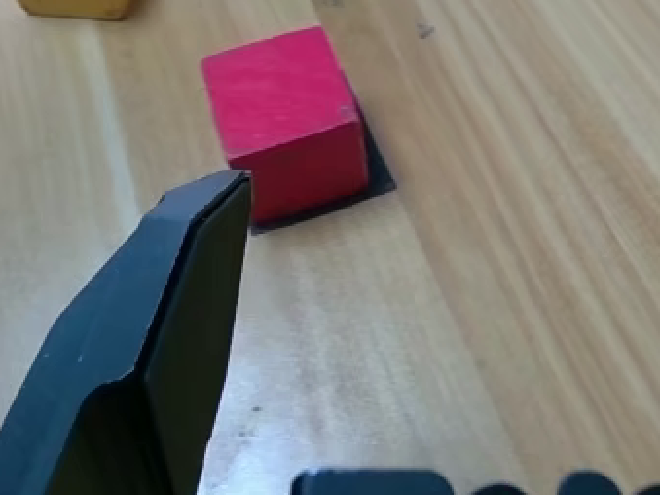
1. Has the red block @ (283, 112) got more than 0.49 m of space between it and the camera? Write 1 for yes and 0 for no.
0
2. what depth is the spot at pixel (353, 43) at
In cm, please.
The distance between the lens and the spot at pixel (353, 43) is 28 cm.
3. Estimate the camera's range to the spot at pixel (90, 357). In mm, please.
Along the camera's viewing axis, the spot at pixel (90, 357) is 85 mm out.
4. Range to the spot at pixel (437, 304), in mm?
In this image, the depth of the spot at pixel (437, 304) is roughly 232 mm.
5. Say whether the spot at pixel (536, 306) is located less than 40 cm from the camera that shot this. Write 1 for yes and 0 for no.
1
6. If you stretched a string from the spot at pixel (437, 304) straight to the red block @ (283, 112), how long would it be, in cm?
The Euclidean distance from the spot at pixel (437, 304) to the red block @ (283, 112) measures 7 cm.
